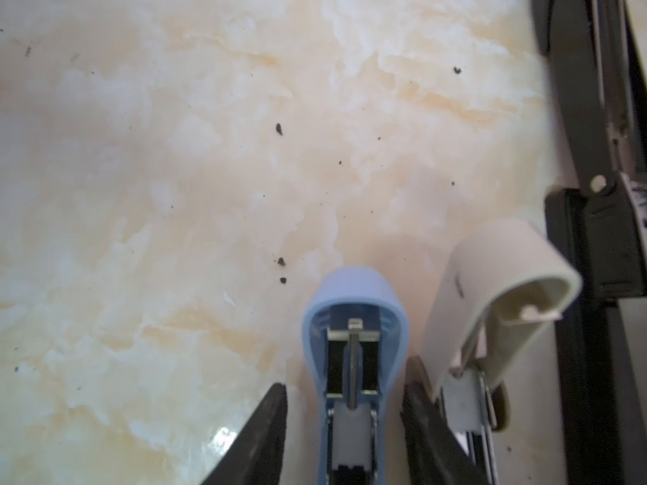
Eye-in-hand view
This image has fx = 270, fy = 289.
Estimate depth: the spot at (230,403). Answer in centimeters. Answer in a sentence.
The distance from the camera to the spot at (230,403) comes out to 11 cm.
Let me check the distance from the opened beige stapler at (500,269) to the long black stapler at (613,210). Answer in centimeters. Answer in a sentence.
The 3D distance between the opened beige stapler at (500,269) and the long black stapler at (613,210) comes to 9 cm.
Camera distance of the opened beige stapler at (500,269)? Answer in centimeters. Answer in a sentence.
Measured from the camera, the opened beige stapler at (500,269) is 5 cm away.
